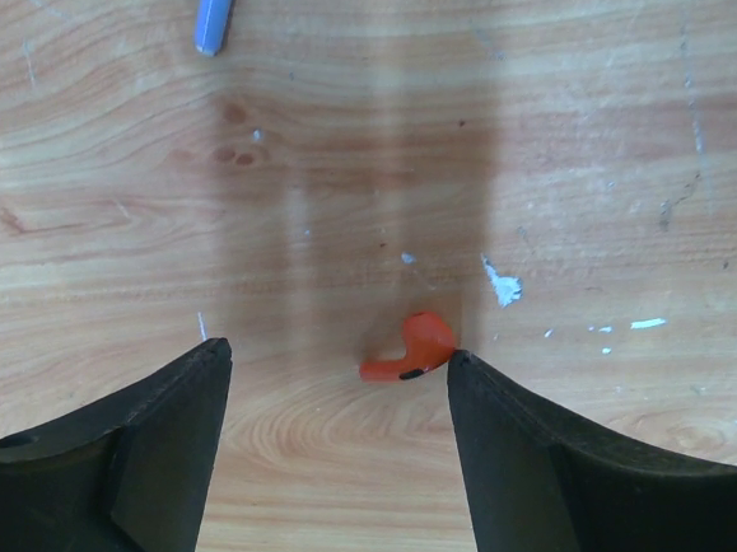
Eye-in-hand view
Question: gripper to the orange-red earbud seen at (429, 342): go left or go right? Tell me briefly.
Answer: Right for the orange-red earbud seen at (429, 342).

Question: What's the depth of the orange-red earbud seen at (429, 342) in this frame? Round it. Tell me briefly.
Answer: Estimated at 15 cm.

